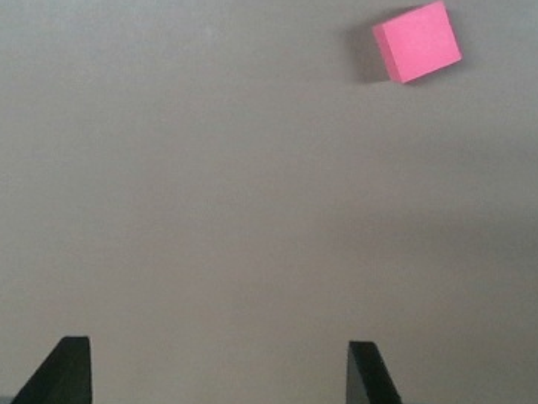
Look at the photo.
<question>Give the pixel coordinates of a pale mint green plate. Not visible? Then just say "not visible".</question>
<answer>not visible</answer>
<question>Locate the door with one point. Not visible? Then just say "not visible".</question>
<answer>not visible</answer>
